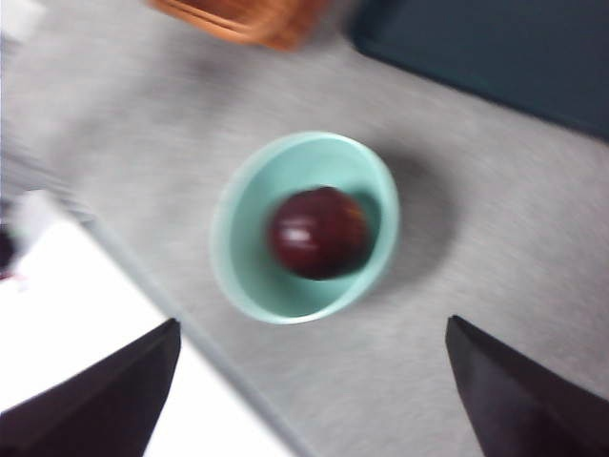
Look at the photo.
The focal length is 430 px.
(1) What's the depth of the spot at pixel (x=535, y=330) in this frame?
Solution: About 0.234 meters from the camera.
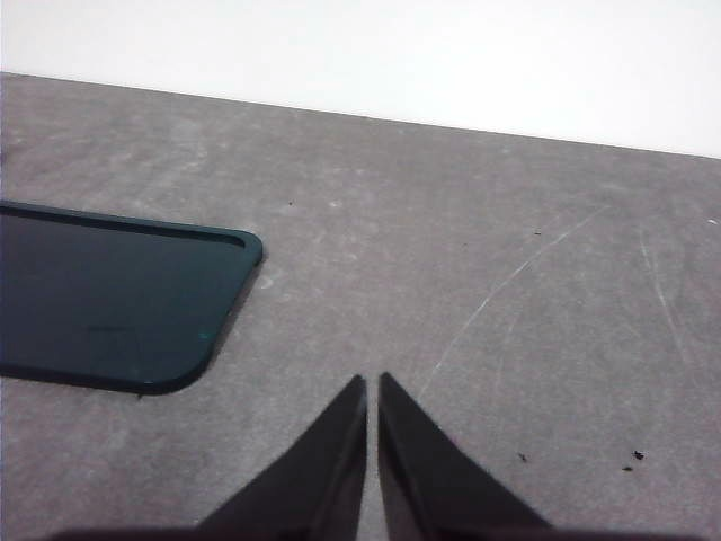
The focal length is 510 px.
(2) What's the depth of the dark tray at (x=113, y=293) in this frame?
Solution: About 0.324 meters from the camera.
